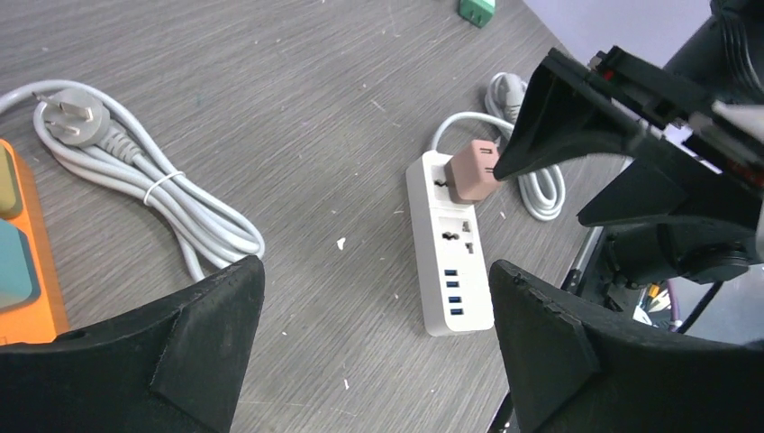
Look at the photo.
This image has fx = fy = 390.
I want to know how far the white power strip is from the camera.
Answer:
I'd estimate 0.305 m.
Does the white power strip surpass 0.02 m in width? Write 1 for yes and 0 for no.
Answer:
1
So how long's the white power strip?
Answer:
Approximately 0.158 m.
